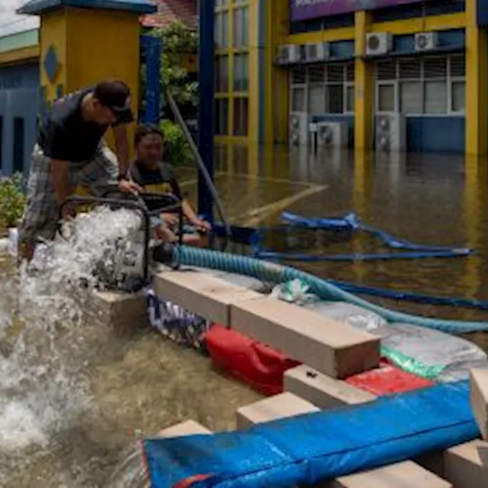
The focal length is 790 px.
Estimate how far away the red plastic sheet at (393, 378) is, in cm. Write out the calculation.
Opposite edges: (344, 381), (432, 383)
True size ~ 36.7 cm
Apparent size = sqrt((432 - 344)**2 + (383 - 381)**2) = 88 px
Depth = focal length * true size / apparent size = 790 * 36.7 / 88 = 329.5 cm
